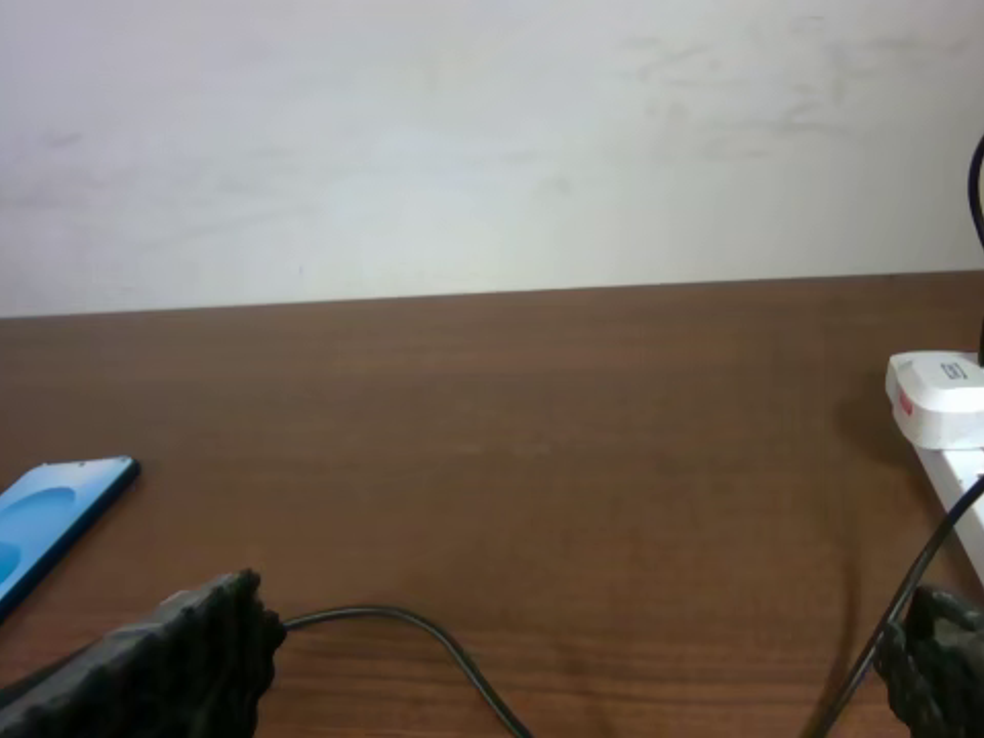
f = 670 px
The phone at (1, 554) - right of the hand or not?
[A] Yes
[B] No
[B] No
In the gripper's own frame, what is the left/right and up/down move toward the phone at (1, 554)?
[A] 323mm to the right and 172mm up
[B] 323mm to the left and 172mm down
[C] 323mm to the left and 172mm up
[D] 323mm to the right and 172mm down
[B] 323mm to the left and 172mm down
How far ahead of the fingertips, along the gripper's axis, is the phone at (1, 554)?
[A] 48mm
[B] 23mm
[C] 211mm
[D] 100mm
[C] 211mm
